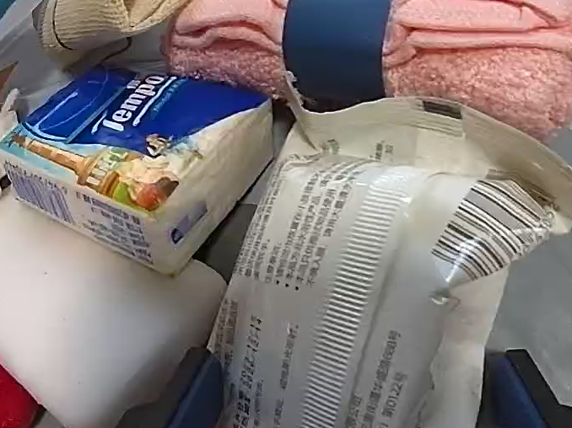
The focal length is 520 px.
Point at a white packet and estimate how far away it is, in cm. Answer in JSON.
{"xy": [393, 220], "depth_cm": 10.4}
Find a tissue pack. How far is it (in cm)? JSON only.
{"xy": [140, 159], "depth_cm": 12.1}
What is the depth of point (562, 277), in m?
0.129
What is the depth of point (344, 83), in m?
0.131
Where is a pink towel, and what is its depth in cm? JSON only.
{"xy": [505, 45], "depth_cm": 11.3}
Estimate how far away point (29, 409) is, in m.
0.134
